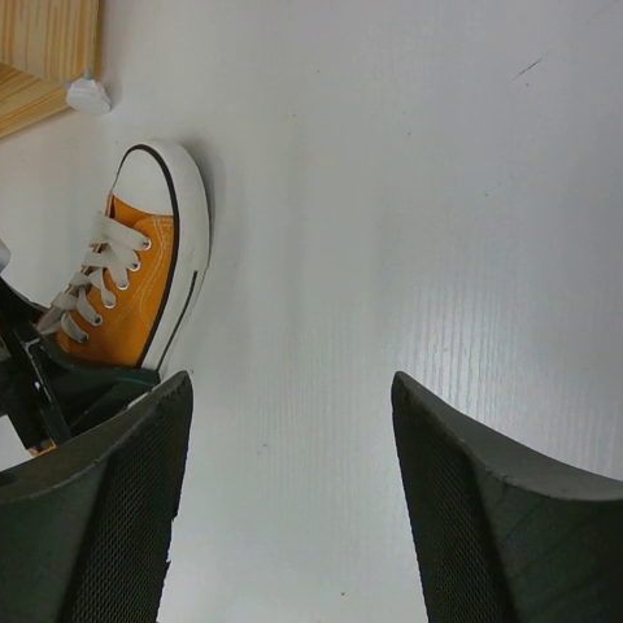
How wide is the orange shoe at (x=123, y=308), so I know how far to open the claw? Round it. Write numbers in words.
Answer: eight centimetres
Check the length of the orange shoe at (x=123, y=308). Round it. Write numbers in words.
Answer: sixteen centimetres
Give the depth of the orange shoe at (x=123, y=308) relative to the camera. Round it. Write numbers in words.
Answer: thirty-five centimetres
